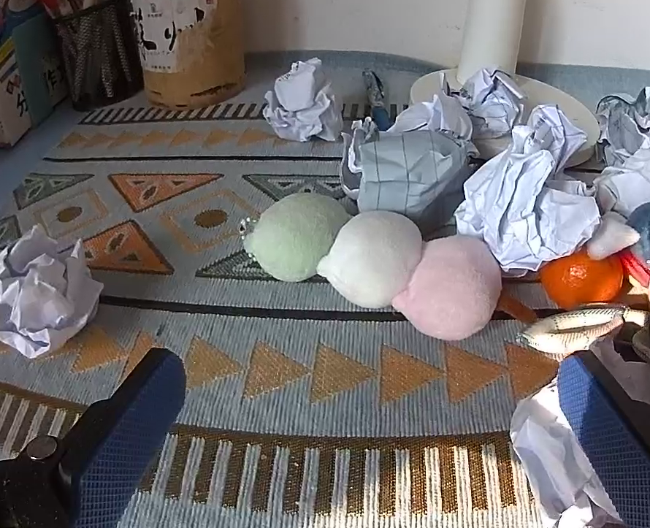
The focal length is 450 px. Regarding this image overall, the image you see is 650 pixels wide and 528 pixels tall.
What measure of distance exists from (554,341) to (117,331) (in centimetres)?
18.0

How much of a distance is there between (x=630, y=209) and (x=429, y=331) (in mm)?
119

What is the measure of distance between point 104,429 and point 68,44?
0.400 m

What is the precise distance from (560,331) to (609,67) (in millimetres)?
391

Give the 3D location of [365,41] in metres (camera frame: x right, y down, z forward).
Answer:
(0.036, -0.212, 0.391)

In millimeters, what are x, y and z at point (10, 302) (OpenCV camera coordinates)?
(-134, 19, 156)

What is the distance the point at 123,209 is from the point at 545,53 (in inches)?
15.86

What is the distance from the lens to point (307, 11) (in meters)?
0.373

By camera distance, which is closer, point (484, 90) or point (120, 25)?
point (484, 90)

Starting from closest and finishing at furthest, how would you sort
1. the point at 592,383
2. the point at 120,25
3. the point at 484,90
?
the point at 592,383 < the point at 484,90 < the point at 120,25

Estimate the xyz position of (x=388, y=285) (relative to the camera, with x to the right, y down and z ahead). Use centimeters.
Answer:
(2.6, 0.9, 18.1)

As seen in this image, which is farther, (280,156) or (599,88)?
(599,88)

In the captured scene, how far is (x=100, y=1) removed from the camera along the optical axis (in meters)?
0.308

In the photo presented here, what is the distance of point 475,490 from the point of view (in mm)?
136

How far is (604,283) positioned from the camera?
0.557 ft

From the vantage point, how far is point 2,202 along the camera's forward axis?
26.4 centimetres

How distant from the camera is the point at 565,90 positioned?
36.7 cm

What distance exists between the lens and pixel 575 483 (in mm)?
107

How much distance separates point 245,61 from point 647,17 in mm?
423

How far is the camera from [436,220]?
21.6 cm

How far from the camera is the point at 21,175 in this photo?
28.8cm

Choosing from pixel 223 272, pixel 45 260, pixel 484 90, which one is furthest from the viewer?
pixel 484 90

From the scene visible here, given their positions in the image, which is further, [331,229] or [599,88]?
[599,88]
